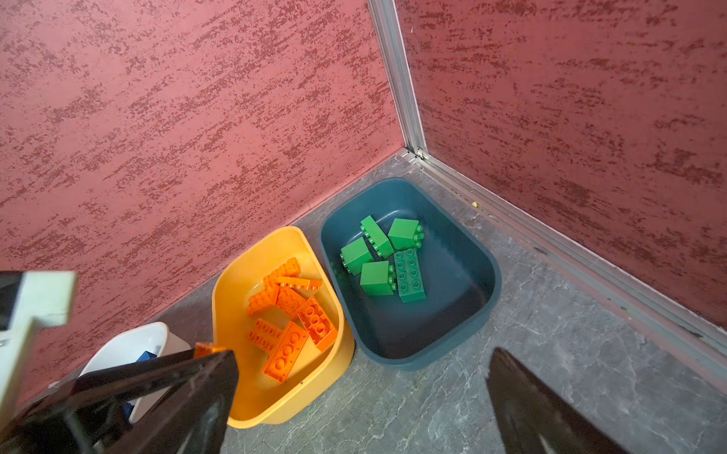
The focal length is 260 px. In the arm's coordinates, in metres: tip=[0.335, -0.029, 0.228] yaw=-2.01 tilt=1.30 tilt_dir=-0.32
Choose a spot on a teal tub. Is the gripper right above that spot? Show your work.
Teal tub: at (451, 314)
Spot straight below the gripper: (453, 448)
Error right in the image ≈ 0.031 m
Error up in the image ≈ 0.113 m
Image right, in the arm's axes = (cos(yaw), sin(yaw)) = (cos(-2.01), sin(-2.01)) = (-0.425, -0.905)
Image up, in the arm's axes = (-sin(yaw), cos(yaw)) = (0.905, -0.425)
Move = error right × image right + error up × image up = 0.031 × (-0.425, -0.905) + 0.113 × (0.905, -0.425) = (0.089, -0.076) m
New position = tip + move = (0.335, -0.029) + (0.089, -0.076) = (0.424, -0.105) m
Distance to move = √(0.089² + (-0.076)²) = 0.117 m
Lined up (within 0.02 m)? 0.117 ≥ 0.02, so no
